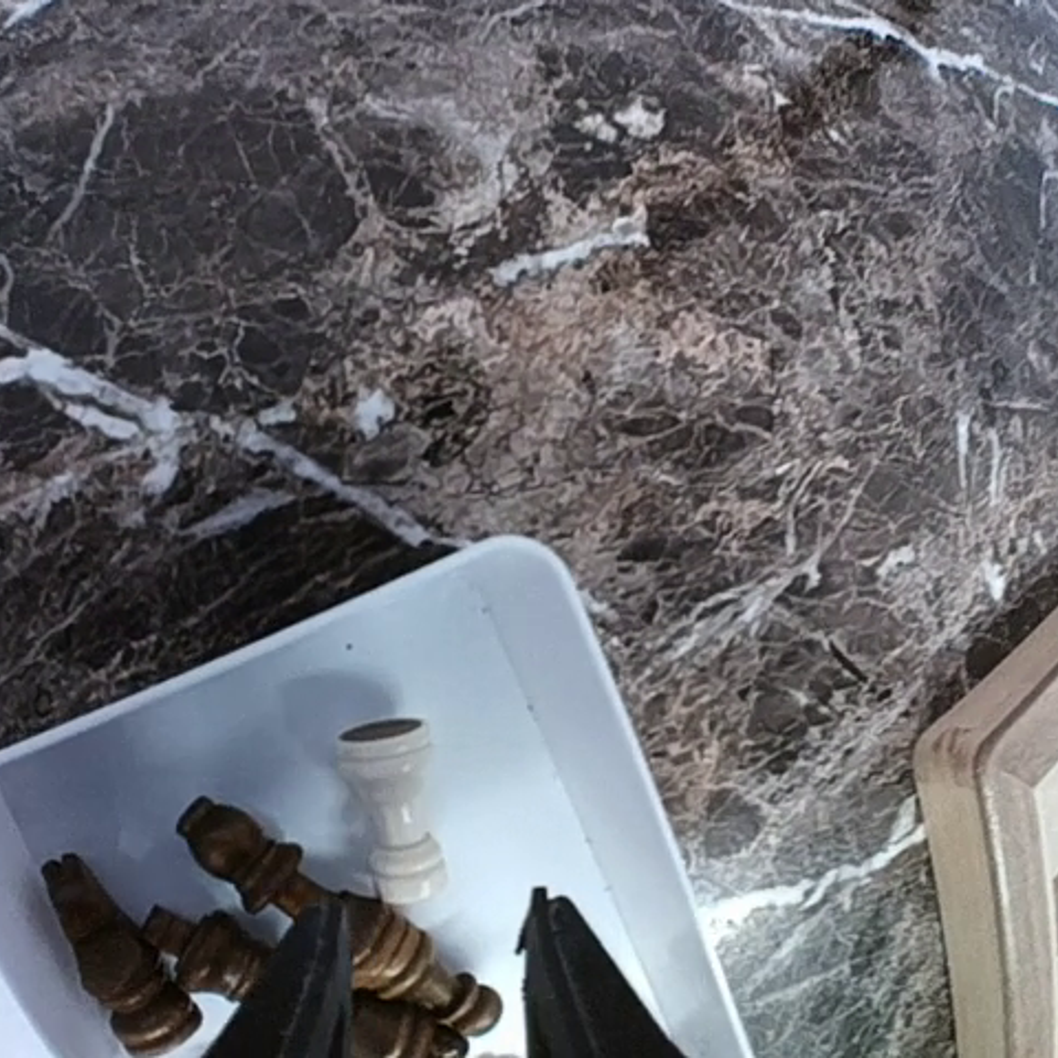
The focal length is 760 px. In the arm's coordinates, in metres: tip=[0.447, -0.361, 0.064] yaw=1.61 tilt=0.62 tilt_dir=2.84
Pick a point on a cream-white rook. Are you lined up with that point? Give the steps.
Cream-white rook: at (382, 759)
Where the gripper would land if lowered straight down: (397, 875)
Gap right in the image ≈ -0.003 m
Gap up in the image ≈ 0.021 m
Image right, in the arm's axes = (cos(yaw), sin(yaw)) = (cos(1.61), sin(1.61)) = (-0.039, 0.999)
Image up, in the arm's axes = (-sin(yaw), cos(yaw)) = (-0.999, -0.039)
Move = gap right × image right + gap up × image up = -0.003 × (-0.039, 0.999) + 0.021 × (-0.999, -0.039) = (-0.021, -0.004) m
Target = tip + move = (0.447, -0.361) + (-0.021, -0.004) = (0.426, -0.365) m
Length of the move = √((-0.021)² + (-0.004)²) = 0.021 m
Lined up (within 0.02 m)? 0.021 ≥ 0.02, so no
